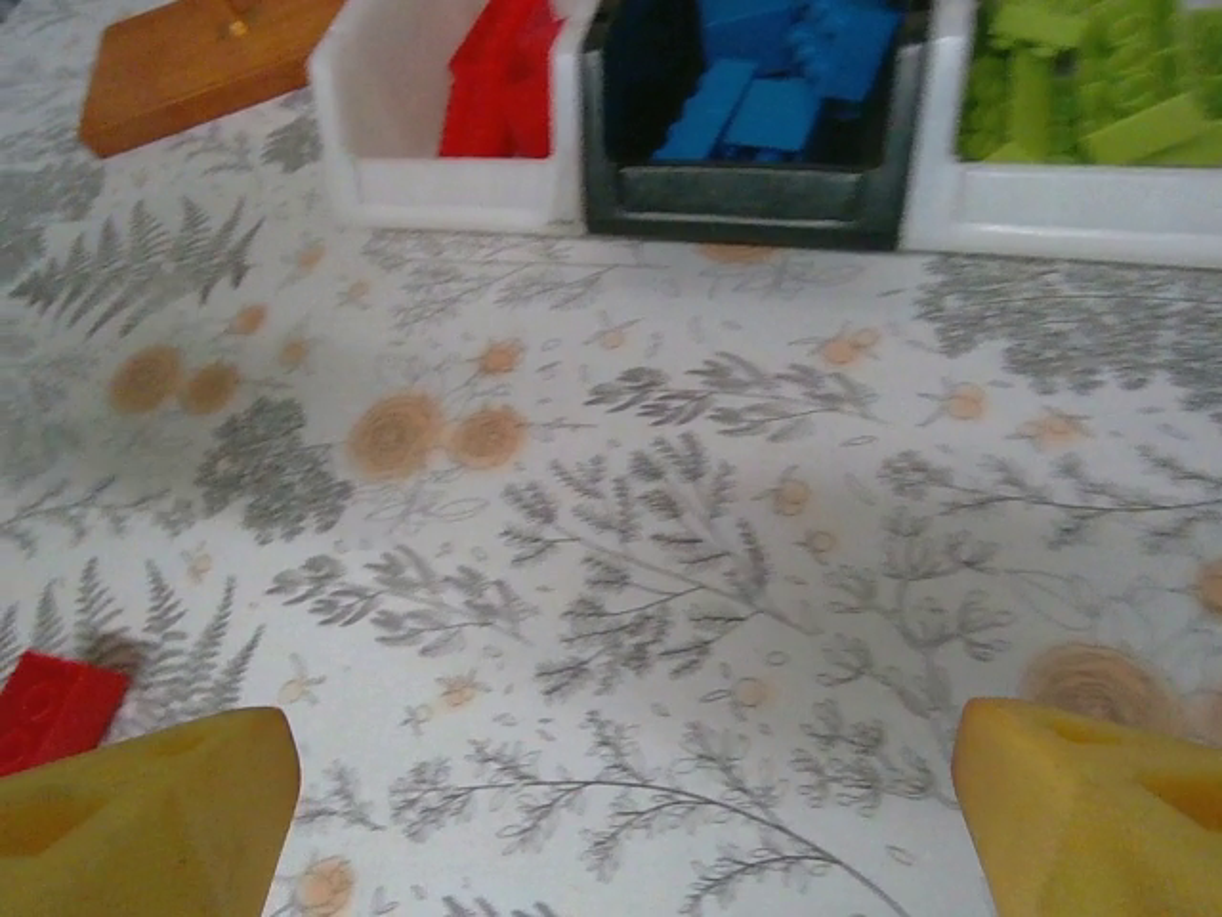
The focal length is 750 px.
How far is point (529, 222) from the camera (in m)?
0.305
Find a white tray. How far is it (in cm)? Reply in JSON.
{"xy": [1058, 211], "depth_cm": 24.2}
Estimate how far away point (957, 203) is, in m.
0.250
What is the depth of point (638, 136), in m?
0.311
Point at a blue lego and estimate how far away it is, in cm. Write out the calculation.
Position in the image: (778, 113)
Endpoints: (740, 108), (815, 120)
Size in pixels = sqrt((815 - 740)^2 + (120 - 108)^2) = 76 px
Actual size: about 3.1 cm
Depth = focal length * actual size / size in pixels = 750 * 3.1 / 76 = 30.6 cm
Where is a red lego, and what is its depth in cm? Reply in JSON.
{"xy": [58, 702], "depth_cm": 25.8}
